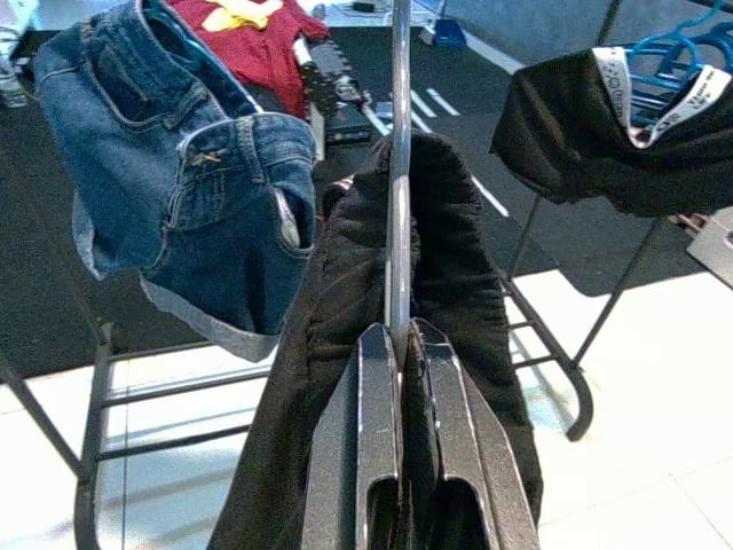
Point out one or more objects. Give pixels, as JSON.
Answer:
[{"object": "metal hanger", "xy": [399, 160]}]

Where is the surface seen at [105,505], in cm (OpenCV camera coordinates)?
(-47.8, 42.6, 84.4)

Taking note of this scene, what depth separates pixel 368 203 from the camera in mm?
155

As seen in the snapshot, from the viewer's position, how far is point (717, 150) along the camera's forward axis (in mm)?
603

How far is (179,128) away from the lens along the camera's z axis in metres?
0.41

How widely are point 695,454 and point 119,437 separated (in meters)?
1.30

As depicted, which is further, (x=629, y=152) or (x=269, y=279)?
(x=629, y=152)

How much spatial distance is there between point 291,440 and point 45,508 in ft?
3.25

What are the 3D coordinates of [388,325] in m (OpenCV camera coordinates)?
(0.005, 0.012, 0.103)

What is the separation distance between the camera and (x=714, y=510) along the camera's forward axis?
3.295 feet

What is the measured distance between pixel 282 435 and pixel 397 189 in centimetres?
6.7

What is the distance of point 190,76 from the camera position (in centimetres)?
39.4

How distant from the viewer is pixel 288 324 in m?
0.14

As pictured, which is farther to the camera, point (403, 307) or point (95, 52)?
point (95, 52)

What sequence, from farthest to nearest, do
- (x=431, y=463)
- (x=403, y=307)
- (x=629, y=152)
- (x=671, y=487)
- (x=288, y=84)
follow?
(x=288, y=84) > (x=671, y=487) > (x=629, y=152) > (x=403, y=307) > (x=431, y=463)

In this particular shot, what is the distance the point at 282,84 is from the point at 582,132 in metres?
0.93

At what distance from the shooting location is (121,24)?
383 millimetres

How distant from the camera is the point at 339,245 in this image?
154 mm
